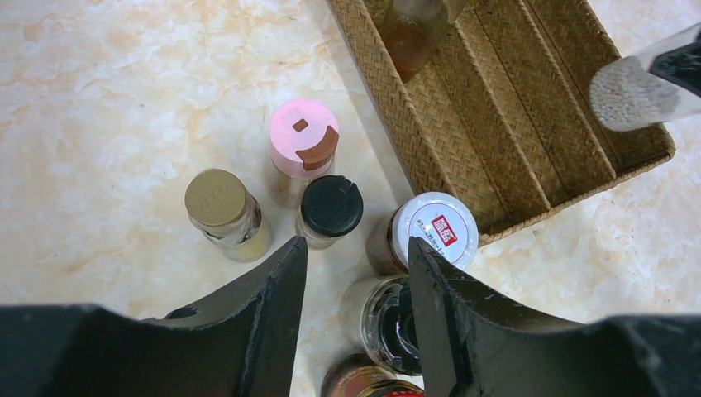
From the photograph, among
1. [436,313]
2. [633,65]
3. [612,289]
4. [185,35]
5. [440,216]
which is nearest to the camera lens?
[436,313]

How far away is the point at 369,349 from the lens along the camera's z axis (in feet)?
0.746

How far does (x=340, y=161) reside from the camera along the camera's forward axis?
350 mm

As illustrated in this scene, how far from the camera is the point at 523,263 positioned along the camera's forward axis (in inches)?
14.30

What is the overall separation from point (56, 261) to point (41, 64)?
0.178 meters

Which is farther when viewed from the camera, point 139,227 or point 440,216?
point 139,227

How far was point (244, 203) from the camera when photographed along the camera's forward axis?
173 mm

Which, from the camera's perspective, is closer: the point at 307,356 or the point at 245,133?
the point at 307,356

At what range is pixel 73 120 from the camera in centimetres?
31.0

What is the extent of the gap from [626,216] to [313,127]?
0.380 metres

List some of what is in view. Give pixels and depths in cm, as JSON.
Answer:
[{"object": "dark bottle", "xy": [388, 318], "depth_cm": 21.4}]

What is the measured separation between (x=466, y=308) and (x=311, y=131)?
0.599 ft

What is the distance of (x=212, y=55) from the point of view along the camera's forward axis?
350 millimetres

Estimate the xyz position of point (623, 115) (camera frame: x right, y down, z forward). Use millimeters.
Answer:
(235, -73, 310)

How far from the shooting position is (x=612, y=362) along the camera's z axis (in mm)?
35

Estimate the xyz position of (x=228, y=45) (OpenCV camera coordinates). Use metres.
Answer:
(-0.128, -0.153, 0.356)

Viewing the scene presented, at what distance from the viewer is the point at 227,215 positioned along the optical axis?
17.0 centimetres

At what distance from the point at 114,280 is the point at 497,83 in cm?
42.8
